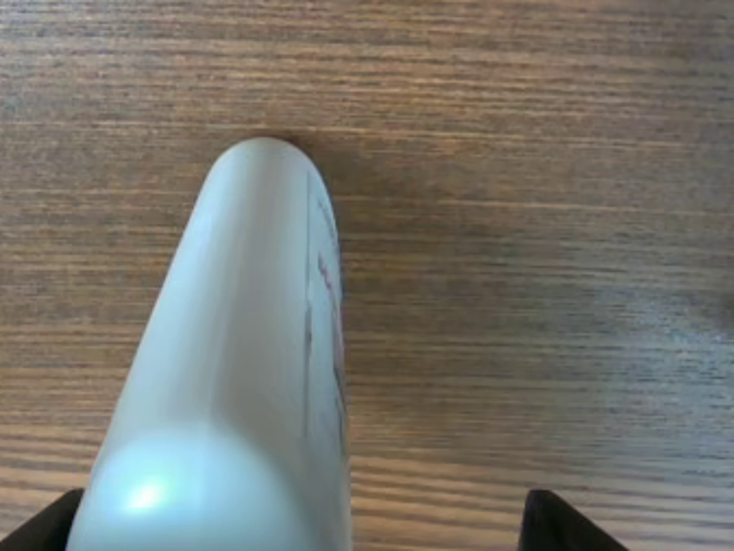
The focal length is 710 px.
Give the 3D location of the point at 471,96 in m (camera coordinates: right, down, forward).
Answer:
(0.021, -0.036, 0.142)

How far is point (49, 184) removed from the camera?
0.149 m

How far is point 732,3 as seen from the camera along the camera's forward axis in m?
0.135

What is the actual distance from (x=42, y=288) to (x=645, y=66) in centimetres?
13.9

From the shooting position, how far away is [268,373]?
75mm

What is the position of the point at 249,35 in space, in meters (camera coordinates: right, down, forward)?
(-0.023, -0.046, 0.135)

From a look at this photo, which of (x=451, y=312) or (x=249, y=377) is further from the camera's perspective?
(x=451, y=312)

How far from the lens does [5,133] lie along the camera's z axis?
144 millimetres

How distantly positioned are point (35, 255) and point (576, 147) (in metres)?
0.121

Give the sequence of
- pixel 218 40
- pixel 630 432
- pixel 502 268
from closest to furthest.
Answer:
pixel 218 40, pixel 502 268, pixel 630 432

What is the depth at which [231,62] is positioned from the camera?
5.42 inches

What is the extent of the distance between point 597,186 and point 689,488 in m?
0.095

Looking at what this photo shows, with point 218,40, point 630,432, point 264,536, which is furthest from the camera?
point 630,432

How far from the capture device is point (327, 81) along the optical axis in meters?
0.140

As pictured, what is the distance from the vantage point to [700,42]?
139 millimetres

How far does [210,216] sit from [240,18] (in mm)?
46

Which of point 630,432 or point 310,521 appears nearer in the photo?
point 310,521

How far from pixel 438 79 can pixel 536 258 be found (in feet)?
0.152

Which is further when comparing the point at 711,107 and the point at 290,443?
the point at 711,107

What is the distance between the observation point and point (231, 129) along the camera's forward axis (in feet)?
0.473

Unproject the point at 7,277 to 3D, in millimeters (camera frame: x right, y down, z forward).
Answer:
(-84, 1, 159)

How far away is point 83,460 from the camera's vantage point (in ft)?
0.613

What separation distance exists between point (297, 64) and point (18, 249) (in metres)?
0.077
